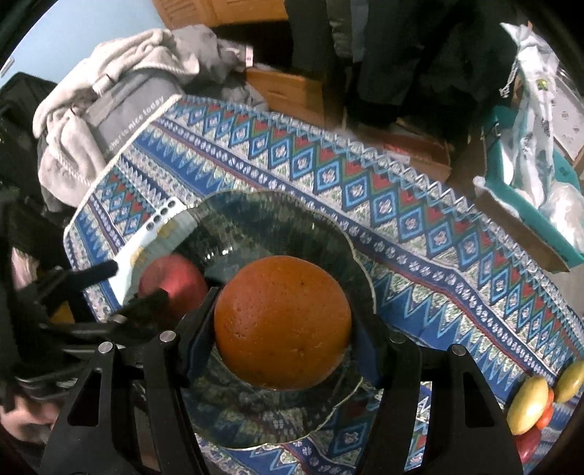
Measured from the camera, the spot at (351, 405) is 14.6 centimeters away.
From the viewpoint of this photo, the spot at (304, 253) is 21.0 centimeters away.
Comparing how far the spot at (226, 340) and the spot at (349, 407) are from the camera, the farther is the spot at (349, 407).
